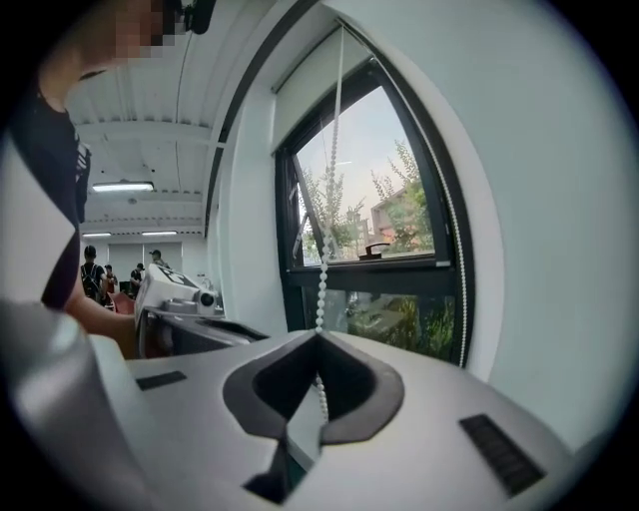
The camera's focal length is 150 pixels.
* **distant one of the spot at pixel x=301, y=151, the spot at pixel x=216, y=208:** The spot at pixel x=216, y=208
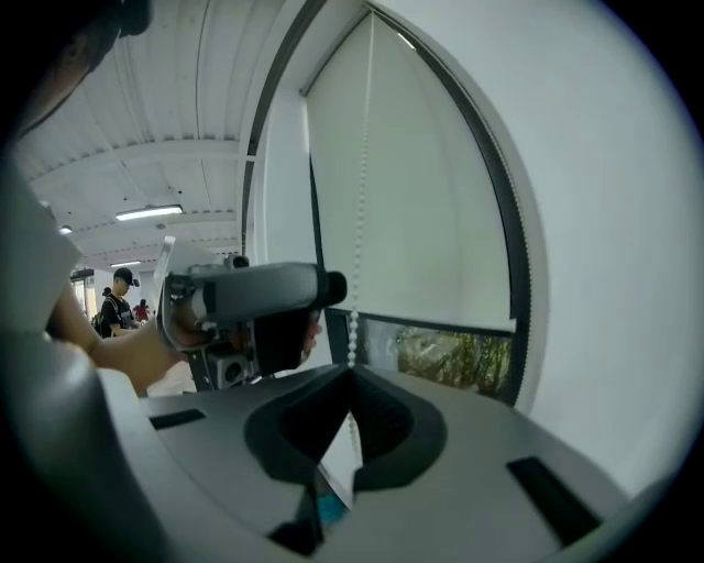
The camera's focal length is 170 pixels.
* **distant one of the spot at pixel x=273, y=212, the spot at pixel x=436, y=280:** The spot at pixel x=273, y=212
